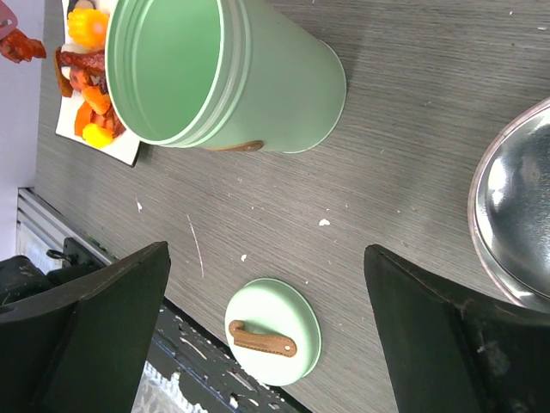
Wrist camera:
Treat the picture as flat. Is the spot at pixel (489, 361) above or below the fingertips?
Below.
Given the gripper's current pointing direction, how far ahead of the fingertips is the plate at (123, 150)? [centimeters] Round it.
About 26 centimeters.
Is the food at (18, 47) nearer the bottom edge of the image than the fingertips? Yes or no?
No.
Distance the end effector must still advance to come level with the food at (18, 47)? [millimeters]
About 273 millimeters.
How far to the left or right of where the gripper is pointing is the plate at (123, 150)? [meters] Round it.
Left: 0.19 meters.
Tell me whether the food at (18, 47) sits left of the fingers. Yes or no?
Yes.
